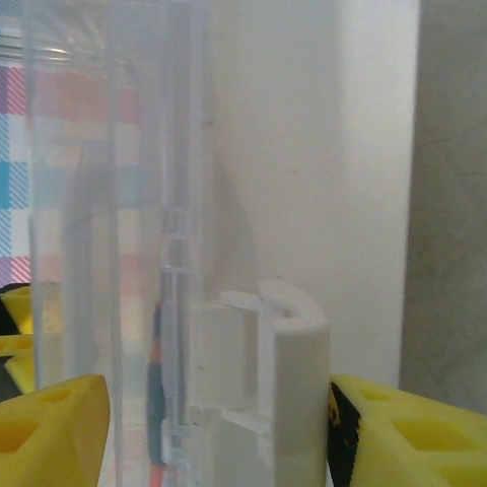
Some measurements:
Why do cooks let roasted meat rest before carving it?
Resting helps the meat hold on to its juices when it's cut.

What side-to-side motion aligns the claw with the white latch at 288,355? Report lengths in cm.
1.5 centimeters to the right

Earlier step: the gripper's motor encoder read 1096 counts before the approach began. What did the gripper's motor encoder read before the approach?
1096 counts

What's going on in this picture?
Yellow gripper fingers are positioned on either side of a white latch on a see-through plastic container, with a colourful checked cloth visible at the left.

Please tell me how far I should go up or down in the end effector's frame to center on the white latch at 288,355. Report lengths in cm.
1.7 centimeters up

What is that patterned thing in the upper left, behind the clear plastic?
It looks like a checked cloth in pink, blue and white.

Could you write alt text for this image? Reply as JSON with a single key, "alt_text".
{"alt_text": "Close-up of yellow gripper fingers around the white latch of a clear plastic container"}

